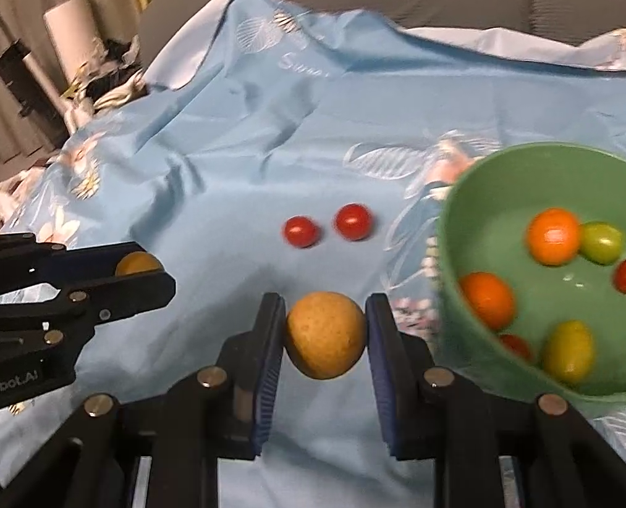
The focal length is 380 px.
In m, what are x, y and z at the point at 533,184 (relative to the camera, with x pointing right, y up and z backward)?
(0.174, 0.051, -0.260)

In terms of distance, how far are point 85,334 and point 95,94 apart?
2.461 ft

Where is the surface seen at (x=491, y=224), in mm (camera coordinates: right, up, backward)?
(140, 21, -275)

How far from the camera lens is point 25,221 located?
1.408 feet

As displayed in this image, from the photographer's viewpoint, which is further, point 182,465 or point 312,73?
point 312,73

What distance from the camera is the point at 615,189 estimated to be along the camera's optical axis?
22.6 centimetres

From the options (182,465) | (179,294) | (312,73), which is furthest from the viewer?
(312,73)

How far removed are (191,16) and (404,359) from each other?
2.406ft

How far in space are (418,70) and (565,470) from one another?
1.930ft

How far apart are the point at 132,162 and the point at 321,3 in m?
0.379

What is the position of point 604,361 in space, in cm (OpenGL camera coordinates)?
(19.5, -8.0, -19.5)

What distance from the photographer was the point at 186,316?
29.7cm

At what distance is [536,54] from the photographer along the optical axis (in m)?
0.425

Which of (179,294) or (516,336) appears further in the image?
(179,294)

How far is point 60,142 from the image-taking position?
1274mm

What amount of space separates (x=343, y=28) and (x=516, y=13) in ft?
0.922

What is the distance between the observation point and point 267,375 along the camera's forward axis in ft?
0.277

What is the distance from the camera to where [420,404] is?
7.4cm

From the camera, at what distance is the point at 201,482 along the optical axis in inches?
2.02

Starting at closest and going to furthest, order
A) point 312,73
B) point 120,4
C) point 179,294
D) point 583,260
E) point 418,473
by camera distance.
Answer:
point 418,473 → point 583,260 → point 179,294 → point 312,73 → point 120,4

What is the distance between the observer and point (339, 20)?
49.5 cm

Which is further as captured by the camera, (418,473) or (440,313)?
(440,313)

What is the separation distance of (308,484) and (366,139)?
0.343 metres
